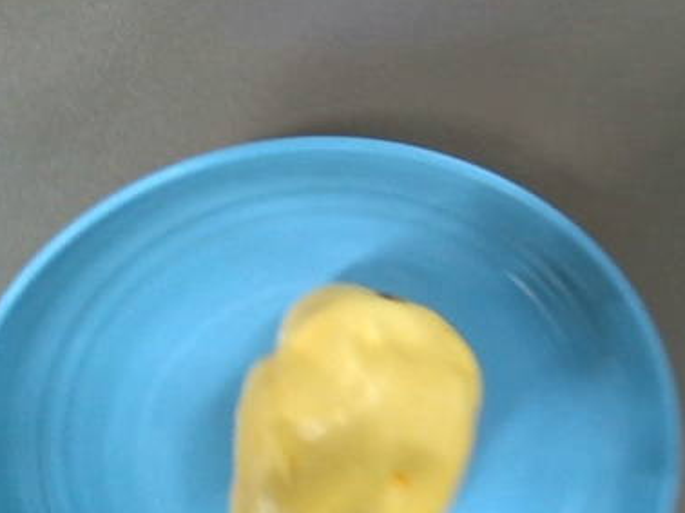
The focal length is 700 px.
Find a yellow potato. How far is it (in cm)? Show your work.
Position in the image: (357, 459)
Edges: (236, 432), (452, 499)
Span in pixels = sqrt((452 - 236)**2 + (499 - 432)**2) = 226 px
Physical span ~ 5.5 cm
Distance = focal length * physical span / span in pixels = 700 * 5.5 / 226 = 17.0 cm
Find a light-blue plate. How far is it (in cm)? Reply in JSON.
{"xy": [82, 392], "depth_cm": 19.2}
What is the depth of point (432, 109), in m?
0.189
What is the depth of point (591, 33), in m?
0.188
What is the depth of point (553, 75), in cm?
19.0
